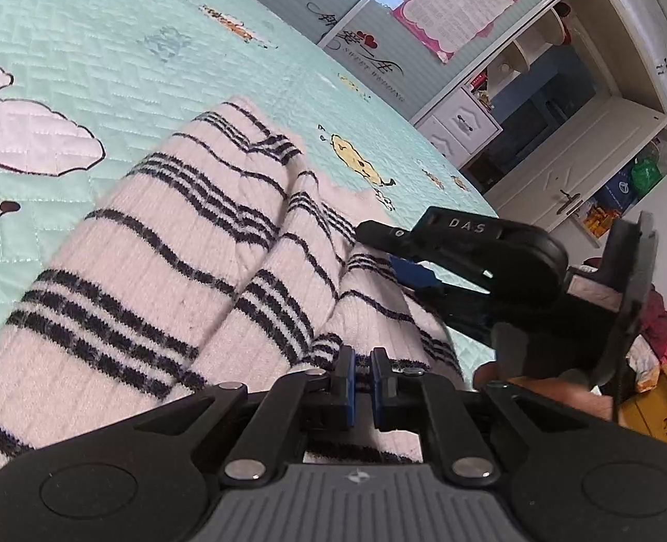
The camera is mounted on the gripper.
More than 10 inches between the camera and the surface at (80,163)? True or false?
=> false
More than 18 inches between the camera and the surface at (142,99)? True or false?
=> false
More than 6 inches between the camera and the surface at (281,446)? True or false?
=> false
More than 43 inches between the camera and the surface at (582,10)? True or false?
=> true
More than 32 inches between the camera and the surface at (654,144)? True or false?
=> true
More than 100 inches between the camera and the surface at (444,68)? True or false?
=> false
